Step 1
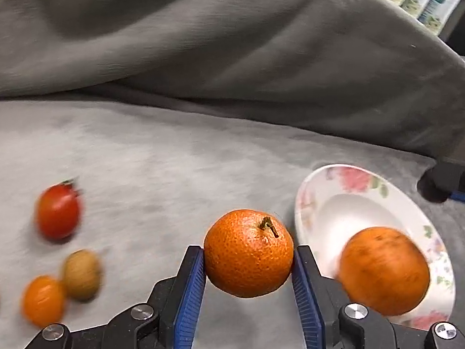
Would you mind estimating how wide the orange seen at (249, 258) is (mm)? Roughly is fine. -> approximately 35 mm
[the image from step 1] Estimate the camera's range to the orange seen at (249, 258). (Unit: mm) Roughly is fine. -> approximately 108 mm
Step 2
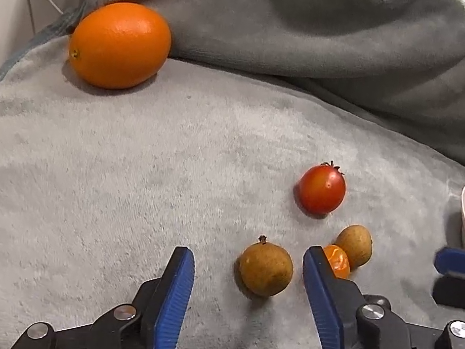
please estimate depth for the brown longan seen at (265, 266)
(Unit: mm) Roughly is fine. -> approximately 137 mm
